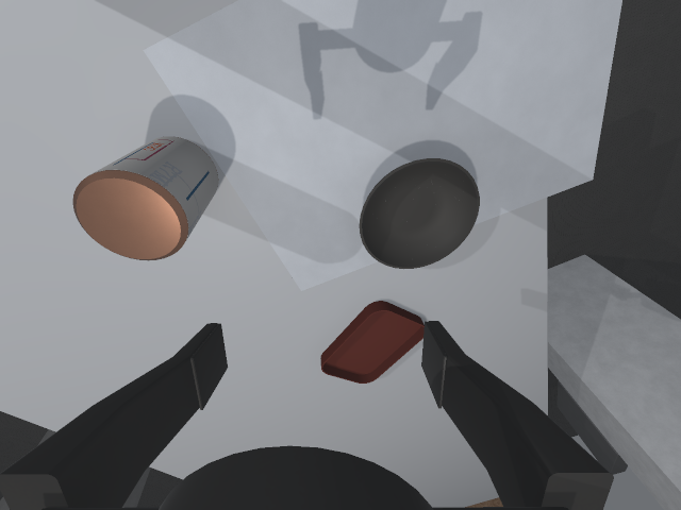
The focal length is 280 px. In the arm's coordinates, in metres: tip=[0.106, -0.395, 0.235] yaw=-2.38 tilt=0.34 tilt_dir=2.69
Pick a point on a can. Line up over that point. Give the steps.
Can: at (147, 199)
Spot straight below the gripper: (308, 176)
Offset right in the picture: about -0.112 m
Offset up in the picture: about 0.030 m (measured parallel to the ground, though from here the point appears below the landing spot)
Picture right, in the arm's axes = (cos(yaw), sin(yaw)) = (cos(-2.38), sin(-2.38)) = (-0.724, -0.690)
Picture up, in the arm's axes = (-sin(yaw), cos(yaw)) = (0.690, -0.724)
Move = offset right * picture right + offset up * picture up = -0.112 * (-0.724, -0.690) + 0.030 * (0.690, -0.724) = (0.102, 0.056) m
Goal = tip + move = (0.106, -0.395) + (0.102, 0.056) = (0.208, -0.339) m
Distance to move = sqrt(0.102^2 + 0.056^2) = 0.116 m
Lined up before moving (within 0.02 m)? 0.116 >= 0.02, so no
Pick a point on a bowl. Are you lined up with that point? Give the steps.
Bowl: at (419, 213)
Spot straight below the gripper: (308, 176)
Offset right in the picture: about 0.134 m
Offset up in the picture: about -0.053 m
Picture right, in the arm's axes = (cos(yaw), sin(yaw)) = (cos(-2.38), sin(-2.38)) = (-0.724, -0.690)
Picture up, in the arm's axes = (-sin(yaw), cos(yaw)) = (0.690, -0.724)
Move = offset right * picture right + offset up * picture up = 0.134 * (-0.724, -0.690) + (-0.053) * (0.690, -0.724) = (-0.134, -0.054) m
Goal = tip + move = (0.106, -0.395) + (-0.134, -0.054) = (-0.028, -0.449) m
Distance to move = sqrt((-0.134)^2 + (-0.054)^2) = 0.144 m
Lined up (within 0.02 m)? 0.144 >= 0.02, so no
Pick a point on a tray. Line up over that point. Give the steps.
Tray: at (372, 342)
Spot straight below the gripper: (308, 176)
Offset right in the picture: about 0.086 m
Offset up in the picture: about -0.299 m
Picture right, in the arm's axes = (cos(yaw), sin(yaw)) = (cos(-2.38), sin(-2.38)) = (-0.724, -0.690)
Picture up, in the arm's axes = (-sin(yaw), cos(yaw)) = (0.690, -0.724)
Move = offset right * picture right + offset up * picture up = 0.086 * (-0.724, -0.690) + (-0.299) * (0.690, -0.724) = (-0.269, 0.157) m
Goal = tip + move = (0.106, -0.395) + (-0.269, 0.157) = (-0.163, -0.238) m
Distance to move = sqrt((-0.269)^2 + 0.157^2) = 0.311 m
Lined up before moving (within 0.02 m)? 0.311 >= 0.02, so no
